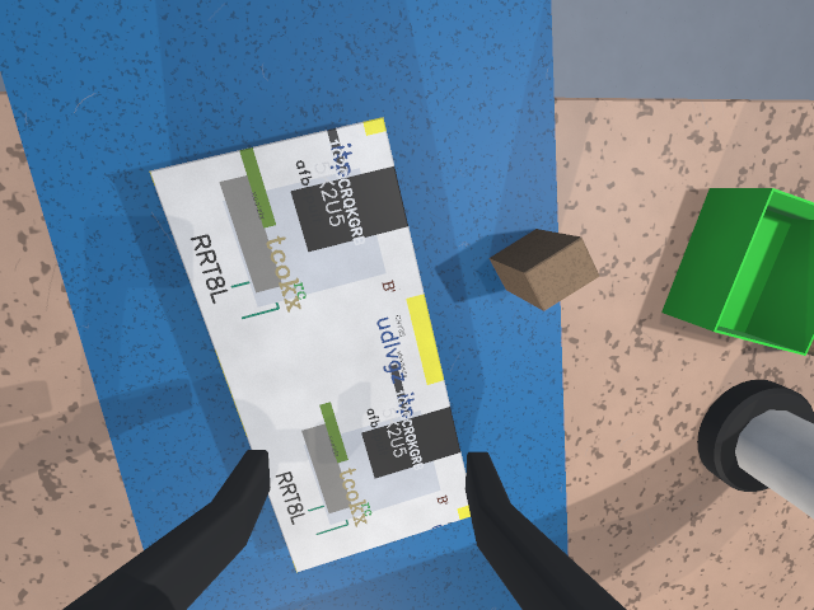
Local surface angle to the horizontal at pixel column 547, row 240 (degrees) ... 90
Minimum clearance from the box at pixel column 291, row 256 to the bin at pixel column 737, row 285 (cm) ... 17
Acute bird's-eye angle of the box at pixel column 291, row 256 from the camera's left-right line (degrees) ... 77
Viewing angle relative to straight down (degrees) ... 16
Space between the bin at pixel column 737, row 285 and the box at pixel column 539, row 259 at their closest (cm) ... 10
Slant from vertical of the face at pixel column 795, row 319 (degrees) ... 0
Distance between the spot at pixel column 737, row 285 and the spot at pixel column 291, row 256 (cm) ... 32
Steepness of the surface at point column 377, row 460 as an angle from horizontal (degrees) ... 0
